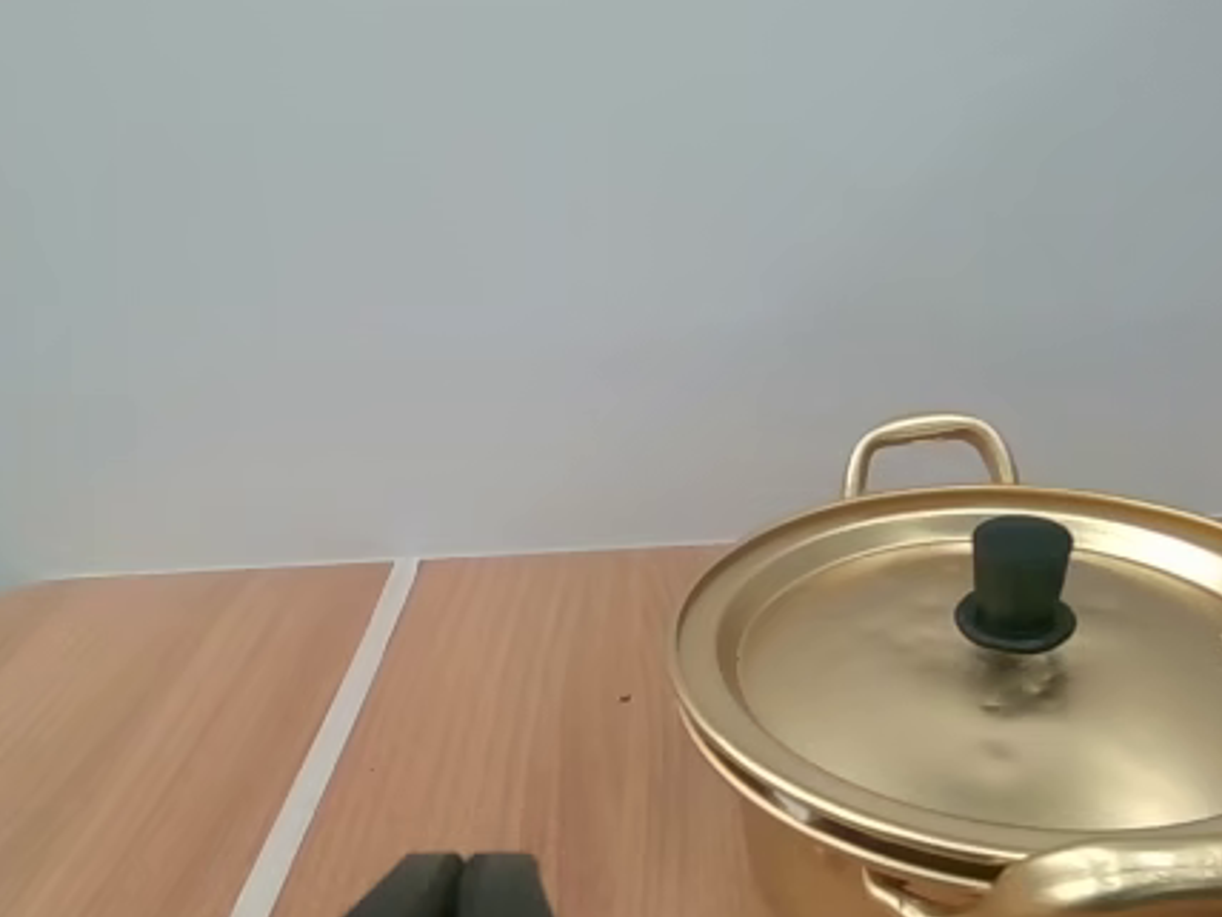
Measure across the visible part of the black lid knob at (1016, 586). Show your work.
Physical size: about 3.3 cm
Edge pixels: (1016, 515), (1016, 652)
Apparent size = 652 - 515 = 137 px
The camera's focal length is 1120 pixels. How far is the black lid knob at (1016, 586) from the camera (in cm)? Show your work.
Distance = focal length * physical size / apparent size = 1120 * 3.3 / 137 = 27.0 cm
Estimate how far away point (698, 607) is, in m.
0.306
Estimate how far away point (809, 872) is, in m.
0.252
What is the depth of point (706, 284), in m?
0.436
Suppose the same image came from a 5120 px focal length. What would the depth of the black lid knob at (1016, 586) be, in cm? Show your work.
Distance = focal length * physical size / apparent size = 5120 * 3.3 / 137 = 123.3 cm
